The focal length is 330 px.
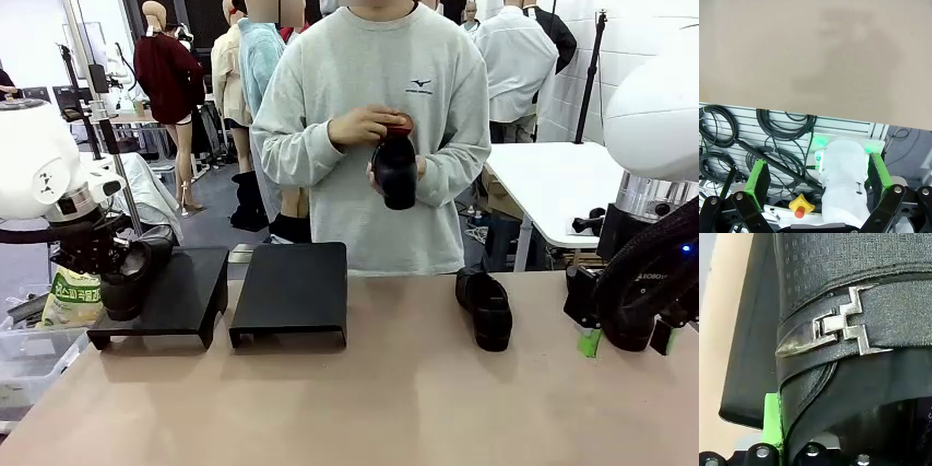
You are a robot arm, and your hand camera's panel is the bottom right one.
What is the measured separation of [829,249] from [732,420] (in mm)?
179

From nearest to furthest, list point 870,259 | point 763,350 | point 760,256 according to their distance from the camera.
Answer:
1. point 870,259
2. point 760,256
3. point 763,350

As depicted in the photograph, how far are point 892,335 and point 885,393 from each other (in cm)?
1.7

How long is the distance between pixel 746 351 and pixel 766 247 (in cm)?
7.2

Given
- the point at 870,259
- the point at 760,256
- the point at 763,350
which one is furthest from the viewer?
the point at 763,350

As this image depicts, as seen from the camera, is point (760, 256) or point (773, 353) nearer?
point (760, 256)

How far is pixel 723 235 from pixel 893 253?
21.7cm

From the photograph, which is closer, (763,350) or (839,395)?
(839,395)

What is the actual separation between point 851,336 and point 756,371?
0.141 m

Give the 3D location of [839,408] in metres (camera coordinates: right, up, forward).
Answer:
(0.008, -0.018, 0.101)

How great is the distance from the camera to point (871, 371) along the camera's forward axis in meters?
0.097

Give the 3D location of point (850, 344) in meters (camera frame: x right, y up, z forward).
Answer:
(0.010, 0.001, 0.097)

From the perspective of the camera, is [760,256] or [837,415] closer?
[837,415]

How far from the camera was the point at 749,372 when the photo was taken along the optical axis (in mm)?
226

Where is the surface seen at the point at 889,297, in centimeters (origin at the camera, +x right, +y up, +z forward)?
(2.2, 1.5, 9.5)

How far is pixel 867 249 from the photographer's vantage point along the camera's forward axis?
0.319 ft

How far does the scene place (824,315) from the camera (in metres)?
0.101

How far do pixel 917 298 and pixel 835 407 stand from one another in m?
0.041

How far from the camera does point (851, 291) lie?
0.098 metres

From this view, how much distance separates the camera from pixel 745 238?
274 millimetres

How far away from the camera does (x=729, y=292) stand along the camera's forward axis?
28.3cm

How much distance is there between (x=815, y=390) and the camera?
0.103 m

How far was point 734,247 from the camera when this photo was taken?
0.901 ft
